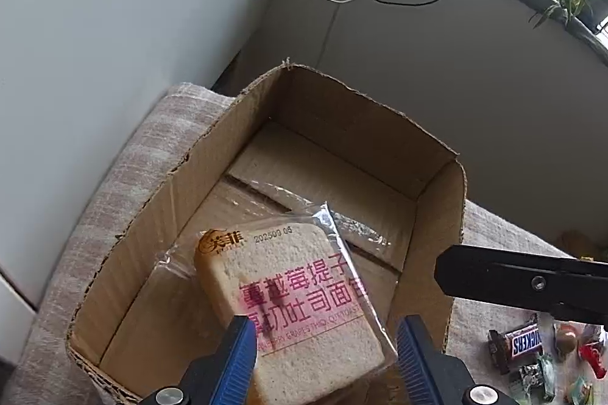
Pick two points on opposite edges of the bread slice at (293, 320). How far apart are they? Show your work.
Actual span ~ 10.0 cm
Edge pixels: (257, 224), (323, 397)
Apparent span = sqrt((323 - 257)**2 + (397 - 224)**2) = 185 px
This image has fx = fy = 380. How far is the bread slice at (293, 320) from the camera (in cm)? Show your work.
Distance from the camera = focal length * actual span / apparent span = 380 * 10.0 / 185 = 20.5 cm
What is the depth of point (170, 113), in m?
0.283
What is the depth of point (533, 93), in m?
0.626
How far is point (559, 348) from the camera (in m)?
0.312
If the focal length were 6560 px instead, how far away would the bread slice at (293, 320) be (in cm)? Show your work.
Distance from the camera = focal length * actual span / apparent span = 6560 * 10.0 / 185 = 354.6 cm
